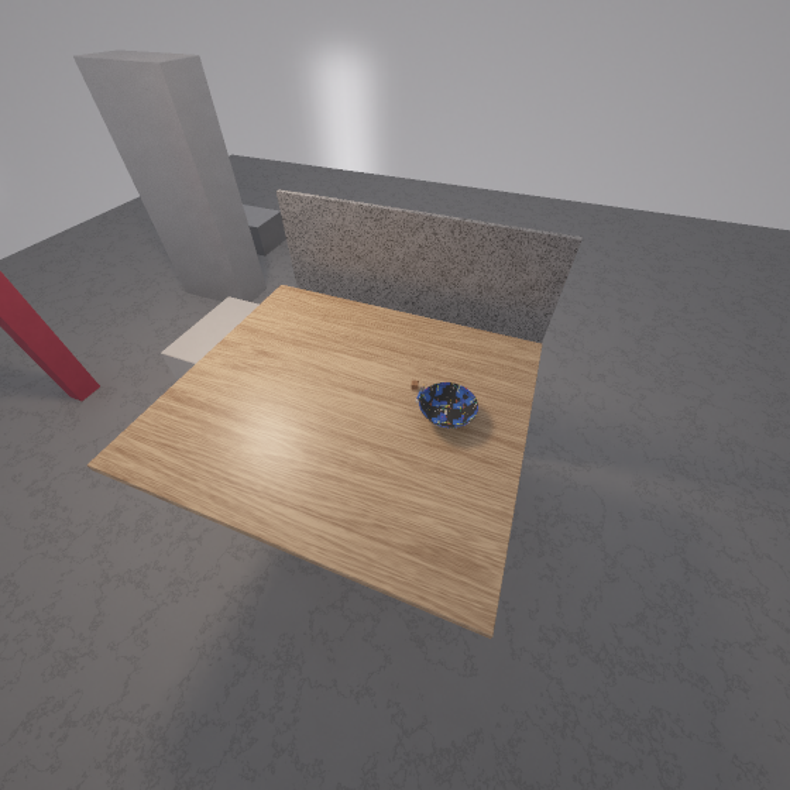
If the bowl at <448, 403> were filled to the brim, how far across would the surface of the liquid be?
roughly 6.8 inches
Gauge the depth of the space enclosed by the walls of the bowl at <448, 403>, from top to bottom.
roughly 1.9 inches
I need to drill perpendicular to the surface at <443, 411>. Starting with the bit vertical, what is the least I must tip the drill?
roughly 0 deg
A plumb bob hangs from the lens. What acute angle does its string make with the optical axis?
roughly 42 deg
